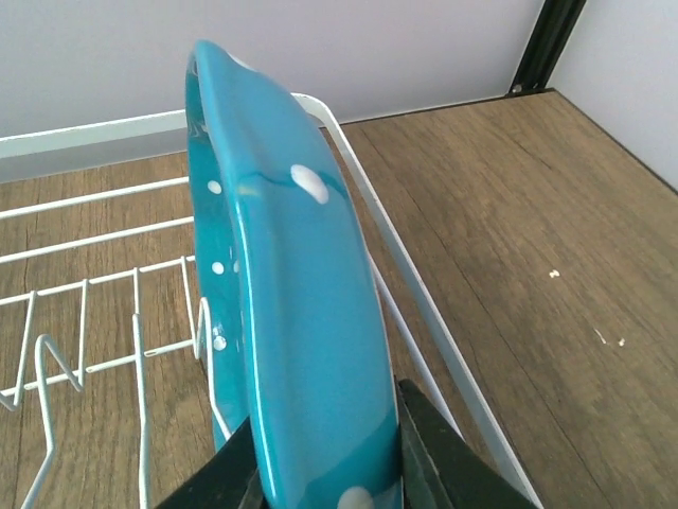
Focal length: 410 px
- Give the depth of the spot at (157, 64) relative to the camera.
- Maybe 36.1 centimeters.
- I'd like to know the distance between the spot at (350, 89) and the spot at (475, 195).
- Looks like 19.9 centimeters.
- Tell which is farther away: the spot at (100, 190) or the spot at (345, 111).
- It's the spot at (345, 111).
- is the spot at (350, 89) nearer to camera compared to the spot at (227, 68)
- no
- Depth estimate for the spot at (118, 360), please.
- Roughly 24.6 centimeters.
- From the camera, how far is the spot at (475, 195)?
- Depth: 35.1 centimeters.
